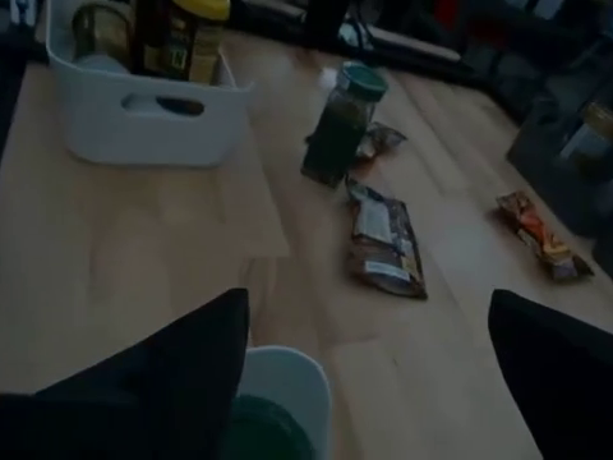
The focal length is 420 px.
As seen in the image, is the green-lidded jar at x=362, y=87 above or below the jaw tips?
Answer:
above
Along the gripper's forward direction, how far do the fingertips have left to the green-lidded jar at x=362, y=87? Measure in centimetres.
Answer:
26.9
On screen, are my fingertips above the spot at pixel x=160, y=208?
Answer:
no
